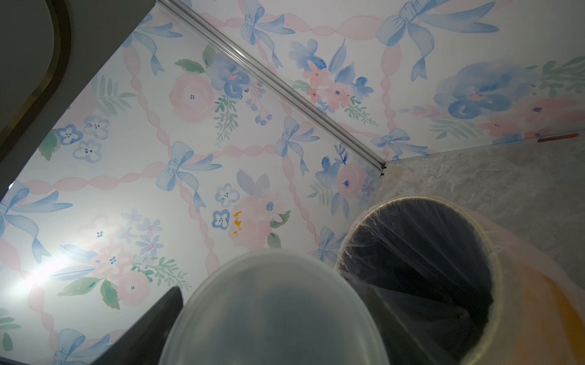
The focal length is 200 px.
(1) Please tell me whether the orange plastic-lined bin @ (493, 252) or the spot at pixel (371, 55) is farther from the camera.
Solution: spot at pixel (371, 55)
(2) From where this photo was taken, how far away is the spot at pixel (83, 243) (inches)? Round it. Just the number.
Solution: 21
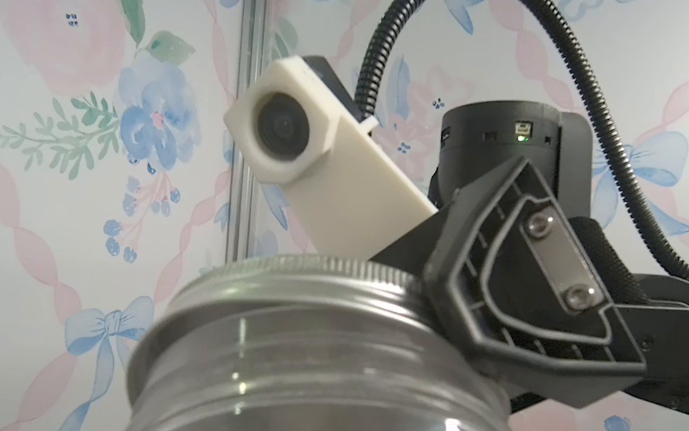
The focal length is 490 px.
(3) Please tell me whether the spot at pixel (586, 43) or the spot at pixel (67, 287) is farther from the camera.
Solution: spot at pixel (586, 43)
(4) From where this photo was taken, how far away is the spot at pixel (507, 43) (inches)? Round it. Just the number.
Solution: 28
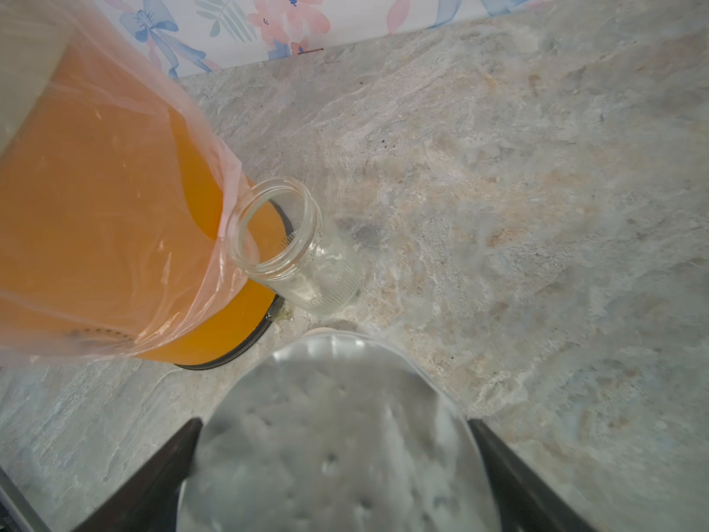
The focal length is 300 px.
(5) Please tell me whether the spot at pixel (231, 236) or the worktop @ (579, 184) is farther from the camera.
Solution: worktop @ (579, 184)
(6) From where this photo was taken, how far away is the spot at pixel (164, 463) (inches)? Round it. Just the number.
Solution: 3
